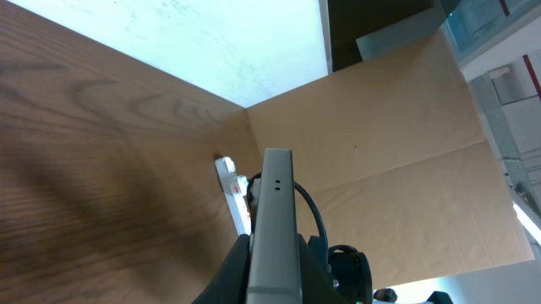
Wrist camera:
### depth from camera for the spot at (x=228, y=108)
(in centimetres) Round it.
Roughly 95 centimetres

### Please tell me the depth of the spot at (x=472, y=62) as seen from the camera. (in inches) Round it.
Roughly 94 inches

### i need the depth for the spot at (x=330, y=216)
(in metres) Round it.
Roughly 1.04 metres

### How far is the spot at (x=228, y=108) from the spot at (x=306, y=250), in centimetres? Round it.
Roughly 90 centimetres

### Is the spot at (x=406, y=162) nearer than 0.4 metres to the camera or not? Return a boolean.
False

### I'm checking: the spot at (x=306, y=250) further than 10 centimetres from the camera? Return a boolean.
False

